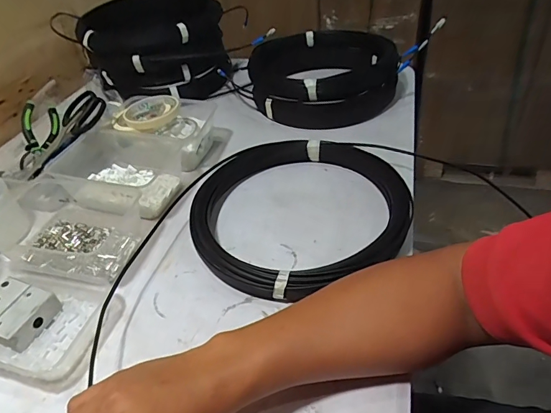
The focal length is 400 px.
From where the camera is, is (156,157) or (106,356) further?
(156,157)

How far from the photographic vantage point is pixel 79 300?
473 mm

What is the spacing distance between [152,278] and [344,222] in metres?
0.256

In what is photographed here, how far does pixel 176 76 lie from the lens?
2.613 ft

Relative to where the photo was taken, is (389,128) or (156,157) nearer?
(156,157)

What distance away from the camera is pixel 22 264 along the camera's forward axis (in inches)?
20.24

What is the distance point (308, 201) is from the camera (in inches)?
22.47

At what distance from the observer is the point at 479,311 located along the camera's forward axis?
0.328 metres

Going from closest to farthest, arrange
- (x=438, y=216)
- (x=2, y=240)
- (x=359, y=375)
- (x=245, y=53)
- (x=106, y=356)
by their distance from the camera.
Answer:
(x=359, y=375) → (x=106, y=356) → (x=2, y=240) → (x=245, y=53) → (x=438, y=216)

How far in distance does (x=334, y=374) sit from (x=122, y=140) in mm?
493

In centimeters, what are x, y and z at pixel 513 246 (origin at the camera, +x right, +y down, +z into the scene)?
(19.4, 3.3, 32.7)

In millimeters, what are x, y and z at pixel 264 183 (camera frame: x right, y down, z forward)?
(-16, -35, 610)

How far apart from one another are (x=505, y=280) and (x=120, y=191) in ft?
1.484

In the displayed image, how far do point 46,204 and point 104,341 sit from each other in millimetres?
270

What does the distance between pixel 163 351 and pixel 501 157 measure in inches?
58.76

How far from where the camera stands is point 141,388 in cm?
28.5

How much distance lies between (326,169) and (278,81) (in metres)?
0.201

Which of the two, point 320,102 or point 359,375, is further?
point 320,102

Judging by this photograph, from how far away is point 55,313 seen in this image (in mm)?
459

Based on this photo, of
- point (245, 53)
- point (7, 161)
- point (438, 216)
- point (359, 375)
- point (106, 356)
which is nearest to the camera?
point (359, 375)

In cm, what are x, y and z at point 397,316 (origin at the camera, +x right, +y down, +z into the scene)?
(10.5, 9.6, 34.9)

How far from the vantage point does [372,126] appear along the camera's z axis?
712 mm

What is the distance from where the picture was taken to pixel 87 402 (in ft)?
0.990
